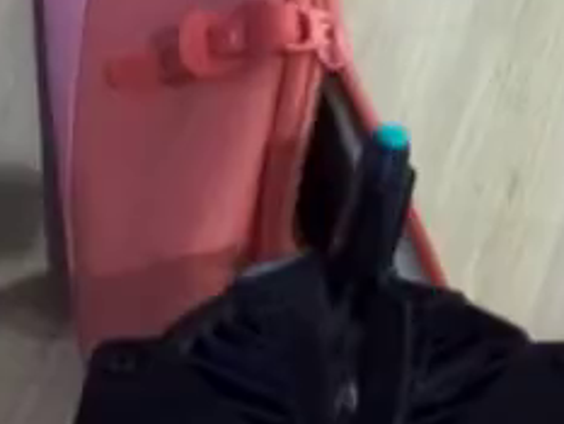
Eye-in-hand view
1. Estimate depth: the spot at [417, 3]. Give it in centimeters.
35.7 cm
2. Estimate depth: the spot at [78, 255]. Give it in centimeters.
26.1 cm
3. Estimate depth: the spot at [327, 374]. Give it in centimeters.
15.8 cm
4. Estimate depth: the spot at [238, 163]. Give it in centimeters.
23.4 cm
5. Estimate depth: the spot at [313, 330]. Give it in centimeters.
16.6 cm
6. Estimate depth: the spot at [407, 81]. Give it in centimeters.
35.8 cm
